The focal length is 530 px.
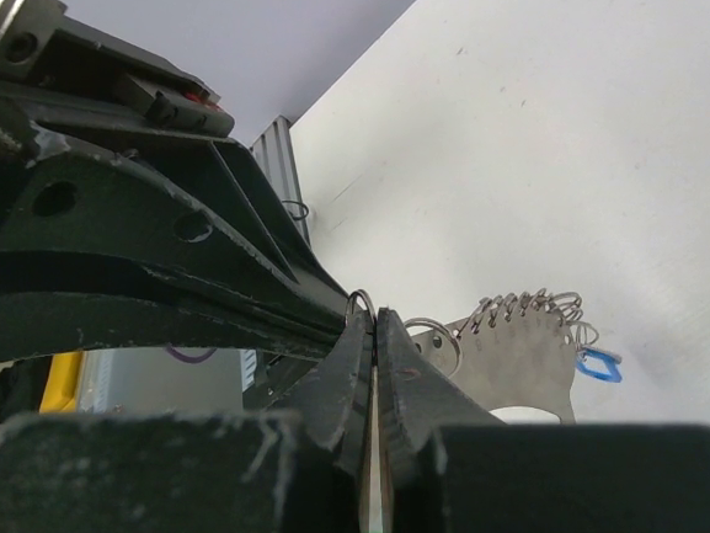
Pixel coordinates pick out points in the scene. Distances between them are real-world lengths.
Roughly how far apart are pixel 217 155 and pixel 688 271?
287 millimetres

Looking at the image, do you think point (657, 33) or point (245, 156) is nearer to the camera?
point (245, 156)

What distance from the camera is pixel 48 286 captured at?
0.343 feet

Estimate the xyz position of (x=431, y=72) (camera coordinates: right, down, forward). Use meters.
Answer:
(0.085, -0.215, 0.580)

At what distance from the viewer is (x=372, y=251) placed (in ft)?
1.73

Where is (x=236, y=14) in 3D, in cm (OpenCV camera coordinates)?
(-15.1, -32.5, 68.4)

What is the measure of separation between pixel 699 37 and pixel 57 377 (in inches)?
100.57

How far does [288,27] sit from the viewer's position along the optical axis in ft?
2.32

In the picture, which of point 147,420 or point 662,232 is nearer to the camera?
point 147,420

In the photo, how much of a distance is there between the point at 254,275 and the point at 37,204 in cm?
5.6

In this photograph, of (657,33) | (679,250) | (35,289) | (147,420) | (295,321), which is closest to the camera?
(147,420)

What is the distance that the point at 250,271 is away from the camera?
137mm

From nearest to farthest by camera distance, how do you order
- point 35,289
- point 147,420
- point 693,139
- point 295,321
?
point 147,420 → point 35,289 → point 295,321 → point 693,139

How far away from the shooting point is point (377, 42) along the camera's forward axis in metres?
0.69

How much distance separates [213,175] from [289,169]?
0.56 m

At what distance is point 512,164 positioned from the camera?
442 millimetres

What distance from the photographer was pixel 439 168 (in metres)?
0.51

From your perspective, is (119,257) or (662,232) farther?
(662,232)

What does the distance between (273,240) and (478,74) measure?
16.96 inches

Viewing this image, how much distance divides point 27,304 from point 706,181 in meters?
0.36

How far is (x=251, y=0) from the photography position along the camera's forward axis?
674mm

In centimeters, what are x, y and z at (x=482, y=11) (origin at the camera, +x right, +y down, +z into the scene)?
(13.7, -27.3, 55.6)

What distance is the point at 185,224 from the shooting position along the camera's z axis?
0.12 meters
